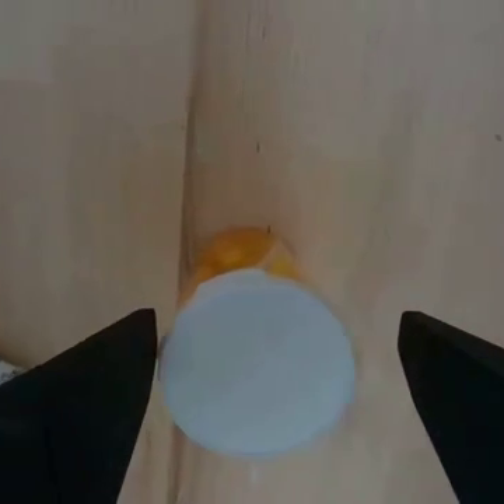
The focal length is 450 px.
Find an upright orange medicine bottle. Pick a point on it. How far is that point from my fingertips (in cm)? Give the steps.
Where the fingertips would meet: pixel (287, 335), depth ≈ 11.0 cm
Upright orange medicine bottle: pixel (256, 360), depth ≈ 9.8 cm
Ahead = object depth − fingertip depth = 9.8 − 11.0 = -1.2 cm
Right of the fingertips ≈ -0.8 cm
Down from the fingertips ≈ 0.3 cm
Straight-line distance = √(ahead² + right² + down²) = √((-1.2)² + (-0.8)² + 0.3²) = 1.5 cm
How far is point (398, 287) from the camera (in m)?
0.17
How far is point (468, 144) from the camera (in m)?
0.15
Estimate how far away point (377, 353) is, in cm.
17.5
